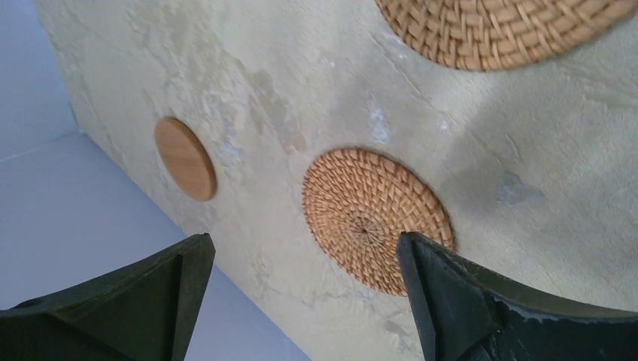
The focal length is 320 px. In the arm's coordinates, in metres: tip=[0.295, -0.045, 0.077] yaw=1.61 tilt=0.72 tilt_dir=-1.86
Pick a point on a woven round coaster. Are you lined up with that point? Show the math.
Woven round coaster: pixel (369, 202)
Going straight down, the gripper lands at: (372, 184)
Offset right in the picture ≈ -0.001 m
Offset up in the picture ≈ -0.014 m
Picture right, in the arm's axes = (cos(yaw), sin(yaw)) = (cos(1.61), sin(1.61)) = (-0.039, 0.999)
Picture up, in the arm's axes = (-sin(yaw), cos(yaw)) = (-0.999, -0.039)
Move = offset right × picture right + offset up × picture up = -0.001 × (-0.039, 0.999) + (-0.014) × (-0.999, -0.039) = (0.014, 0.000) m
New position = tip + move = (0.295, -0.045) + (0.014, 0.000) = (0.309, -0.045) m
Length of the move = √(0.014² + 0.000²) = 0.014 m
Lined up (within 0.02 m)? 0.014 < 0.02, so yes
